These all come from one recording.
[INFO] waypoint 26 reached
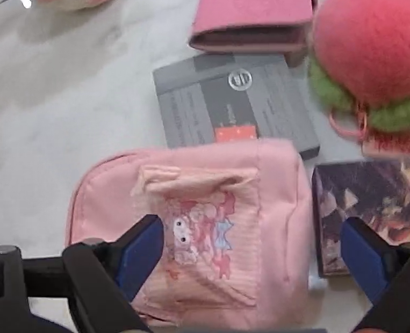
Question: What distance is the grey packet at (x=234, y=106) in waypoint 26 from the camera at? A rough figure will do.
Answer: Depth: 233 mm.

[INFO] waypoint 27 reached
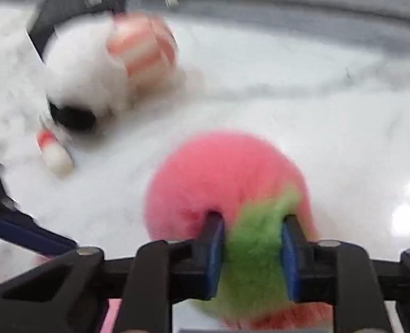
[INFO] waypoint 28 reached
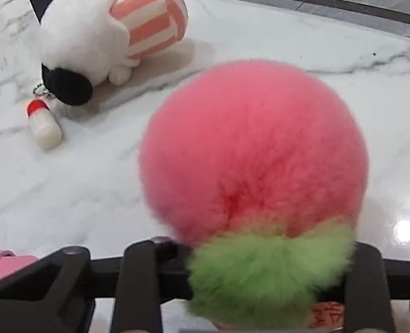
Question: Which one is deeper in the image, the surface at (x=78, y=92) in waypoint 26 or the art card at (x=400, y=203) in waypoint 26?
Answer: I think the surface at (x=78, y=92) in waypoint 26.

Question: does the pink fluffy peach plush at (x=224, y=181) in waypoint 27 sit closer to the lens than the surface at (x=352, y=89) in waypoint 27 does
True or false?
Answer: true

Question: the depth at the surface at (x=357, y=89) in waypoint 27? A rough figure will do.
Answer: I'd say 280 mm.

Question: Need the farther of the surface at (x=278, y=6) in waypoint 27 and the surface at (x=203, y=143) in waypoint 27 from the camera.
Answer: Farther: the surface at (x=278, y=6) in waypoint 27

